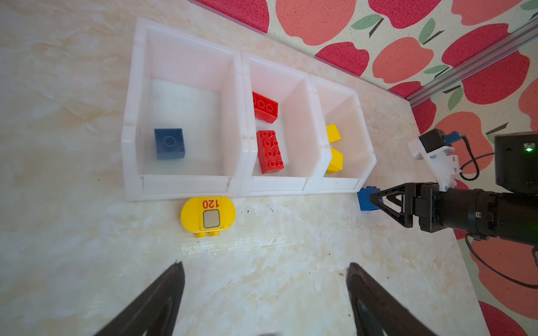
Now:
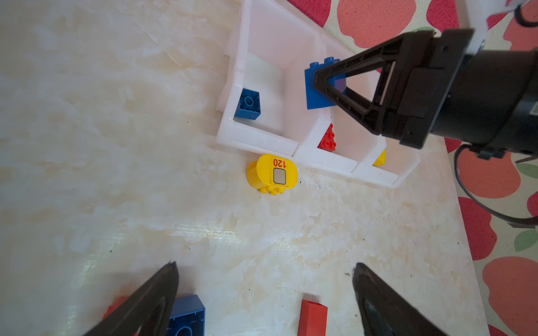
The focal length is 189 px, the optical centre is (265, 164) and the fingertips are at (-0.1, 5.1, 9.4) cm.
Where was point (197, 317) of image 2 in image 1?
out of view
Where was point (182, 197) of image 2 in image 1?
[97, 269]
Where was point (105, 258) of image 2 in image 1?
out of view
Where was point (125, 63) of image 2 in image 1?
[12, 131]
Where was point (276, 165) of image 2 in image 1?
[206, 207]
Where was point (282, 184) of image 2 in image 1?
[215, 227]
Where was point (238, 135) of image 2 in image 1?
[150, 188]
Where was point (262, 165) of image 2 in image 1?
[187, 212]
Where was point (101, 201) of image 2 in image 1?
out of view
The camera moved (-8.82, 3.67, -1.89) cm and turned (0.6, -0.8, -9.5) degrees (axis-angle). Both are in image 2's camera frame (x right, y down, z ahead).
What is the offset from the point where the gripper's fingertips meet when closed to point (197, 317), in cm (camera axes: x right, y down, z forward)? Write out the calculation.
In image 1: out of view, so can't triangulate
Depth: about 15.6 cm
Right of the camera: about -5.6 cm
Down from the camera: about 11.9 cm
Offset = (right, down, depth) - fingertips = (-5.6, 11.9, 15.6) - (-0.1, 5.1, 9.4) = (-5.5, 6.8, 6.2) cm
Would closing now pinch that exact spot? no
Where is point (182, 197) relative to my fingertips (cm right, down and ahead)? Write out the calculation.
In image 1: (97, 269)
Lens distortion: small
With the camera's turn undone = (97, 269) rotated by (-0.6, 0.8, 9.5) degrees = (86, 241)
Shift in x = 86 - 182 = -96 px
Pixels from centre = 86 - 265 = -179 px
Depth = (focal length * move right - pixels from centre * move ahead) / shift = (189 * (-8.82) - (-179) * (-1.89)) / (-96) = (-1666.98 - 338.31) / (-96) = -2005.29 / (-96) = 20.9 cm
Right of the camera: about -9.2 cm
Down from the camera: about 3.5 cm
Offset = (right, down, depth) - fingertips = (-9.2, 3.5, 20.9) - (-0.1, 5.1, 9.4) = (-9.1, -1.6, 11.5) cm
Would closing now pinch that exact spot? no
